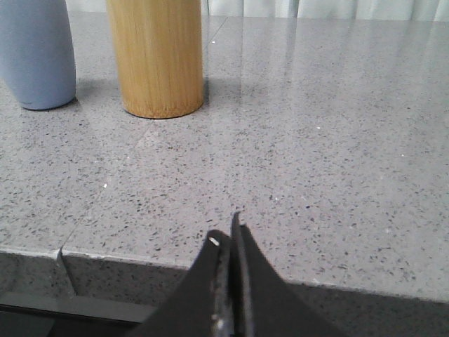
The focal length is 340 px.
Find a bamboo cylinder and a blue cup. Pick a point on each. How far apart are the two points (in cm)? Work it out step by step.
Bamboo cylinder: pixel (155, 57), depth ≈ 28.6 cm
Blue cup: pixel (37, 53), depth ≈ 30.0 cm
Offset in the image plane ≈ 10.4 cm
Depth offset = 30.0 − 28.6 = 1.4 cm
Total distance = √(offset in the image plane² + depth offset²) = √(10.4² + 1.4²) = 10.5 cm
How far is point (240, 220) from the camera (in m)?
0.205
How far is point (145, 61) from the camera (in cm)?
28.8
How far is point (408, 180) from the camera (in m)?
0.237
